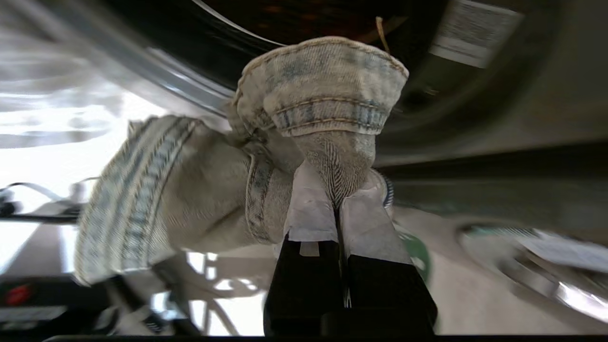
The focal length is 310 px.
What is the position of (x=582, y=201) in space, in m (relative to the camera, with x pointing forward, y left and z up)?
(0.269, -0.243, -0.025)

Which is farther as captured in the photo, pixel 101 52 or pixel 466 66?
pixel 101 52

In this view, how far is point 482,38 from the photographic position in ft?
0.700

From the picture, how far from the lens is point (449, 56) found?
0.809 feet

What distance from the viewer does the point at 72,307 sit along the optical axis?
52.1 centimetres

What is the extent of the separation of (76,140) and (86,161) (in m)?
0.054

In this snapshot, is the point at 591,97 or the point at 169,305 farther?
the point at 169,305

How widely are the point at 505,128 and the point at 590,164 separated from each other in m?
0.065

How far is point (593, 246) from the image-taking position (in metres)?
0.307

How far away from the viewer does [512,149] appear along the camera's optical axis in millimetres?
281

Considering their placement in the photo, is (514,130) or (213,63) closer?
(514,130)

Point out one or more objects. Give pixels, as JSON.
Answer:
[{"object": "denim garment", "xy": [266, 156]}]

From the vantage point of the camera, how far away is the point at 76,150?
719mm

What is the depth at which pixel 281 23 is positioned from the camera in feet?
1.716

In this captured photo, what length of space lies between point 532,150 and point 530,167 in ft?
0.081

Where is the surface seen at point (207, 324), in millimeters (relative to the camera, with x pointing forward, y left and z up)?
(779, 252, -384)

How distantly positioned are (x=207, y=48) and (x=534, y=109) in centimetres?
42.3

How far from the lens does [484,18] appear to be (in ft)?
0.664
